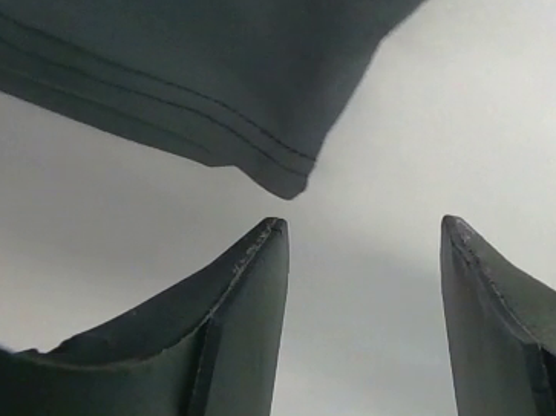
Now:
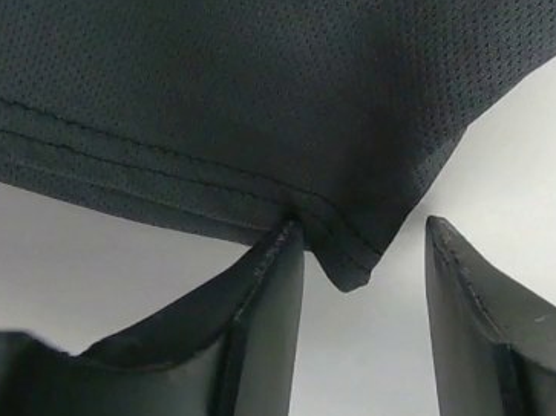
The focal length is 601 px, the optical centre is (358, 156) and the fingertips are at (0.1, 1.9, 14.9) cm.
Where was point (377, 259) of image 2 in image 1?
[311, 165]
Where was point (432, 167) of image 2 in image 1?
[344, 94]
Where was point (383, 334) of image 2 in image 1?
[324, 246]
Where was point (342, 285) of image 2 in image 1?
[283, 193]
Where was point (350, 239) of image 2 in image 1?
[287, 156]
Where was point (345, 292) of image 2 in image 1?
[287, 200]
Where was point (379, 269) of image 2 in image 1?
[314, 177]
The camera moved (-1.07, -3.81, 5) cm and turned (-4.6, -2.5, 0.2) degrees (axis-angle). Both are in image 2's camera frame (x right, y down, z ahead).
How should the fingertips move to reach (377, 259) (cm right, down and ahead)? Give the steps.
Match in image 1: (311, 165)
Lens distortion: small
Without the rotation = (311, 165) rotated by (4.6, 2.5, -0.2) degrees = (337, 117)
Parallax in y = 117 − 259 = -142 px
Pixels from centre = 117 − 156 = -39 px
Depth = (focal length × move down − pixels from centre × move ahead) / parallax = (601 × (-3.81) − (-39) × 5) / (-142) = (-2289.81 − (-195)) / (-142) = -2094.81 / (-142) = 14.8 cm
Right of the camera = (x − centre x) × depth / focal length = (377 − 358) × 14.8 / 601 = 0.5 cm
Down from the camera = (y − centre y) × depth / focal length = (259 − 156) × 14.8 / 601 = 2.5 cm
Offset = (right, down, depth) − fingertips = (0.5, 2.5, 14.8) − (0.1, 1.9, 14.9) = (0.4, 0.6, -0.1) cm
Is that point where the fingertips would close? yes
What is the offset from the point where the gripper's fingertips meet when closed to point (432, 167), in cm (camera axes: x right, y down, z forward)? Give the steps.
Match in image 1: (344, 94)
Lens distortion: small
Without the rotation = (344, 94) rotated by (4.6, 2.5, -0.2) degrees = (370, 45)
Parallax in y = 45 − 167 = -122 px
Pixels from centre = 45 − 156 = -111 px
Depth = (focal length × move down − pixels from centre × move ahead) / parallax = (601 × (-3.81) − (-111) × 5) / (-122) = (-2289.81 − (-555)) / (-122) = -1734.81 / (-122) = 14.2 cm
Right of the camera = (x − centre x) × depth / focal length = (432 − 358) × 14.2 / 601 = 1.7 cm
Down from the camera = (y − centre y) × depth / focal length = (167 − 156) × 14.2 / 601 = 0.3 cm
Offset = (right, down, depth) − fingertips = (1.7, 0.3, 14.2) − (0.1, 1.9, 14.9) = (1.6, -1.6, -0.7) cm
Is that point where the fingertips would close? maybe
